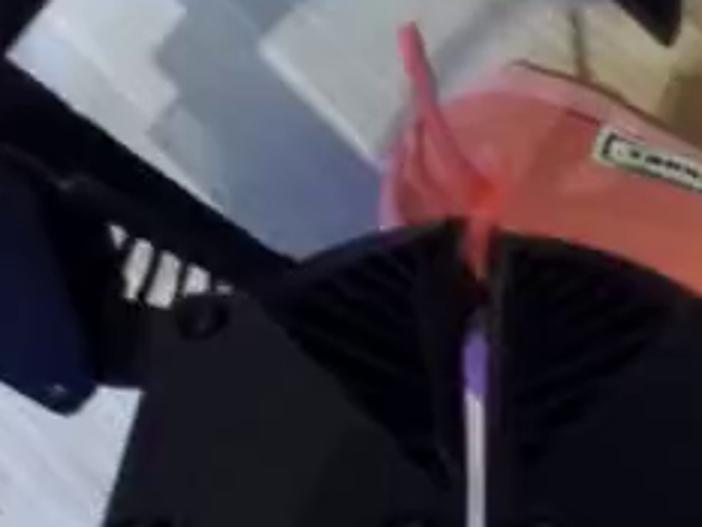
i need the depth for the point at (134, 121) 34.1 cm
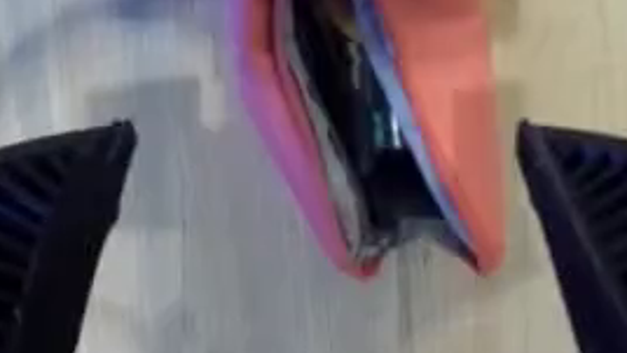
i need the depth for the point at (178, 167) 37.8 cm
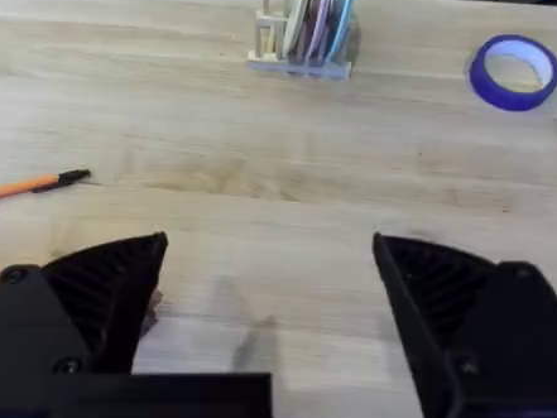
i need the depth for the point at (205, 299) 46.4 cm
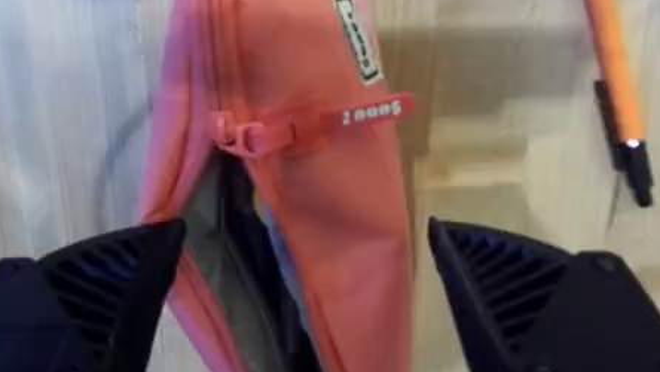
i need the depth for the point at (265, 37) 17.8 cm
